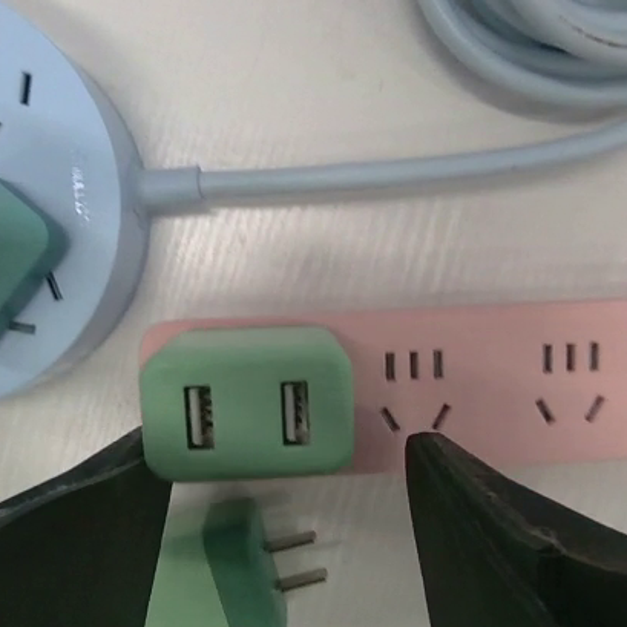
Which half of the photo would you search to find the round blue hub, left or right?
left
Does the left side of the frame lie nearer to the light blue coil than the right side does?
no
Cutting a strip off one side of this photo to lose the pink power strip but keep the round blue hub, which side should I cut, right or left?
right
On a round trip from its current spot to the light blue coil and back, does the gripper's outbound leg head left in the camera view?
no
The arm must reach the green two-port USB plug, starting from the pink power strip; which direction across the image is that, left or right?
left
